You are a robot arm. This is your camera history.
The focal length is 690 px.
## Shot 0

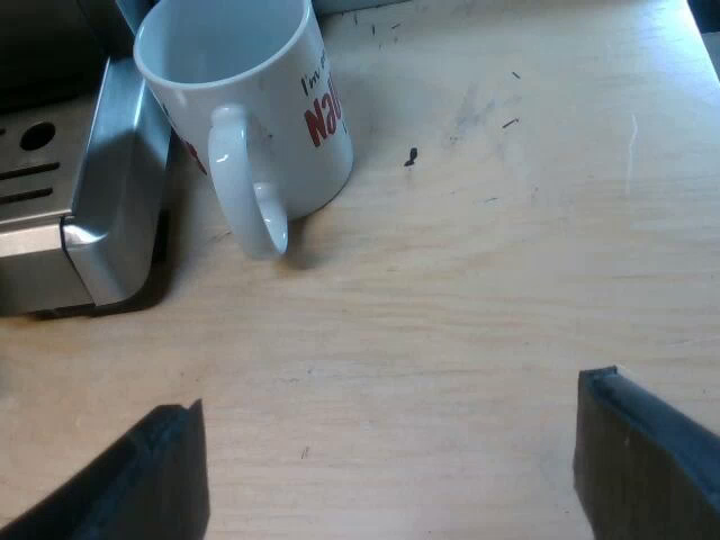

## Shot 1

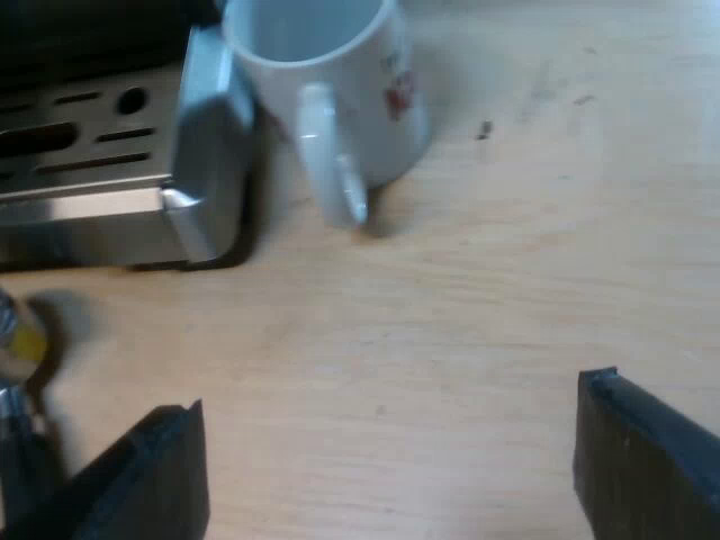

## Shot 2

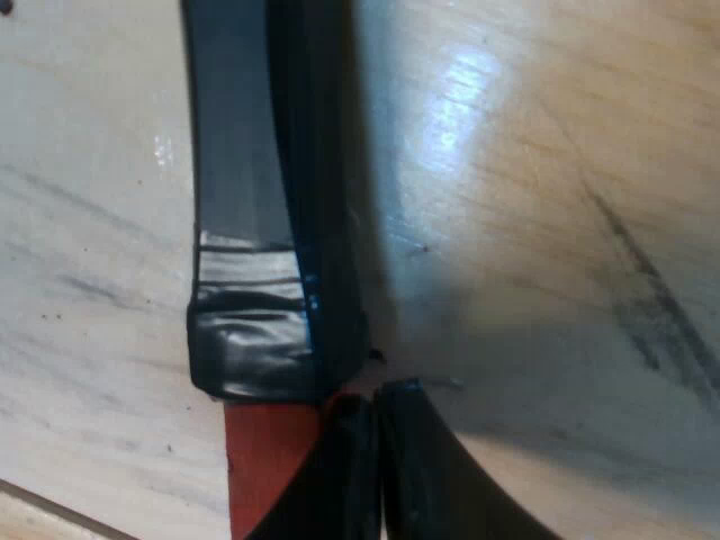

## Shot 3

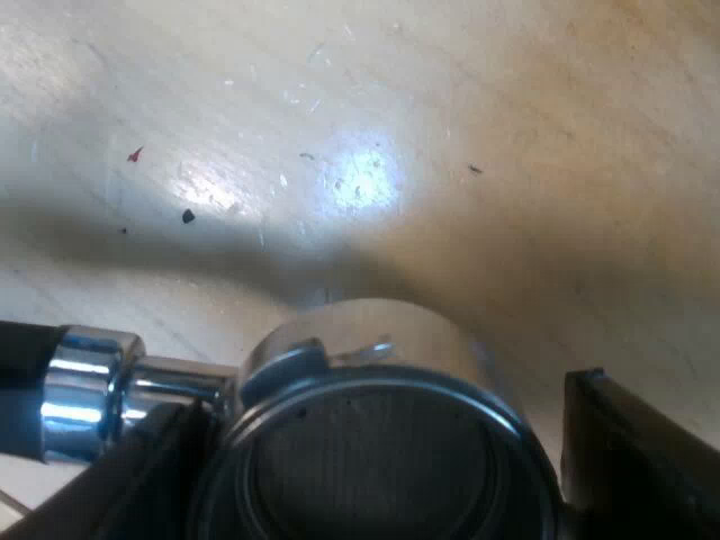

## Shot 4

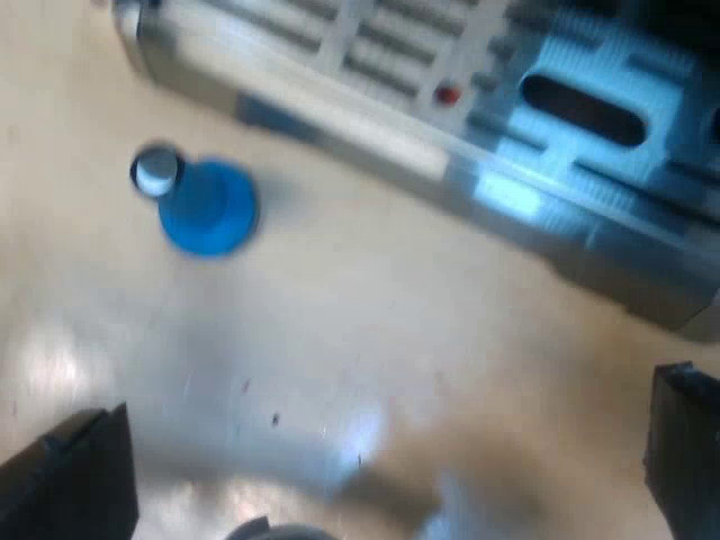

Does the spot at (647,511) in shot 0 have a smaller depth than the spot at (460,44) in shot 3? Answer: yes
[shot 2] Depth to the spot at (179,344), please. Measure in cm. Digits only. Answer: 15.1
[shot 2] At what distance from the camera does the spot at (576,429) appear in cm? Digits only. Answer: 13.1
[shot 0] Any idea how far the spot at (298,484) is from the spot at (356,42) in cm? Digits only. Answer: 27.5
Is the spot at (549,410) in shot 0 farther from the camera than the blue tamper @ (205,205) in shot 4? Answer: no
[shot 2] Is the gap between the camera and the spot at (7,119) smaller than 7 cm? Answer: no
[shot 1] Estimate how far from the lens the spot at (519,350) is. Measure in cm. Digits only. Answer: 31.4
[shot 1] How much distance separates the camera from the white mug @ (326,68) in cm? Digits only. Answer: 29.8
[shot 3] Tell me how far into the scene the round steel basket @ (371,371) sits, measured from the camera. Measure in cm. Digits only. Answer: 9.6
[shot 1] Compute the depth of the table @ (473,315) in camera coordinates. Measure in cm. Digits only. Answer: 32.7
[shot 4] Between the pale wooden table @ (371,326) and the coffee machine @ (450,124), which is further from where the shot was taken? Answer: pale wooden table
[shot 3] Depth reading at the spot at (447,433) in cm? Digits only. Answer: 11.5
